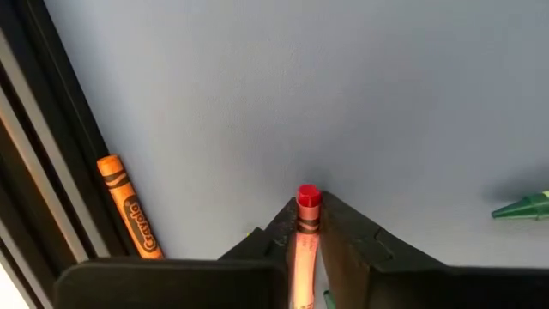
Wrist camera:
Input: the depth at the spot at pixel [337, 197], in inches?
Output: It's about 4.1 inches away.
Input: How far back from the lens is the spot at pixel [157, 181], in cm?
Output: Approximately 12.3 centimeters.
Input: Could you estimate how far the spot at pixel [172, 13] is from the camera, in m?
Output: Looks like 0.095 meters.
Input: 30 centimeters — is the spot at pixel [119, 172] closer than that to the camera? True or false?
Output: True
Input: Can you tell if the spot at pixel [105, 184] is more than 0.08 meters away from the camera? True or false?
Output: True
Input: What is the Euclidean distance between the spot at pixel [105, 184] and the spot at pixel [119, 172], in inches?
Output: Roughly 0.4 inches.
